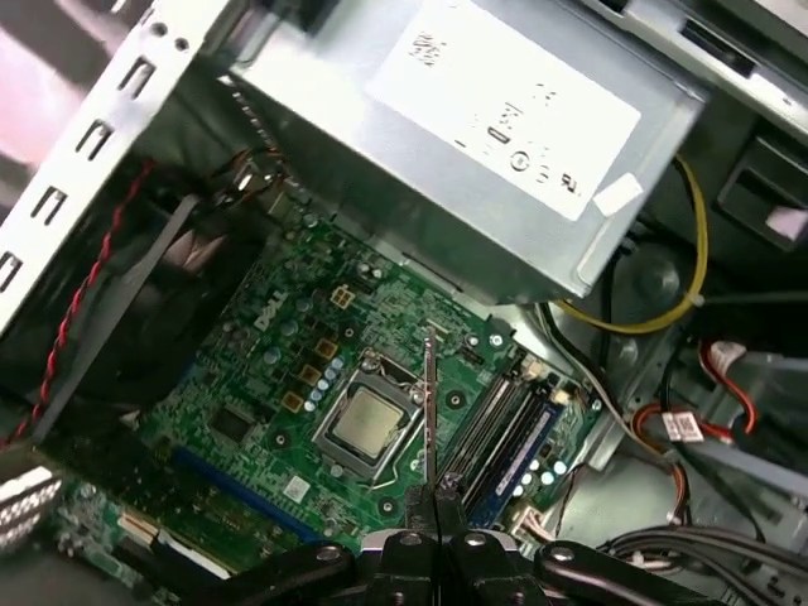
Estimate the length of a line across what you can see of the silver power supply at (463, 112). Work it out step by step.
Physical span: about 11.8 cm
Endpoints: (323, 24), (633, 218)
Span in pixels = sqrt((633 - 323)^2 + (218 - 24)^2) = 366 px
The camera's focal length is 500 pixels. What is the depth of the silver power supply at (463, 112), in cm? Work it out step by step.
Depth = focal length * physical span / span in pixels = 500 * 11.8 / 366 = 16.1 cm
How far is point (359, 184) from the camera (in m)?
0.203
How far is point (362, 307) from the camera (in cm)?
30.2
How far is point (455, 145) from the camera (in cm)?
16.1
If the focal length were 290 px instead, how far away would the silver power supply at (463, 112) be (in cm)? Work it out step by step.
Depth = focal length * physical span / span in pixels = 290 * 11.8 / 366 = 9.3 cm
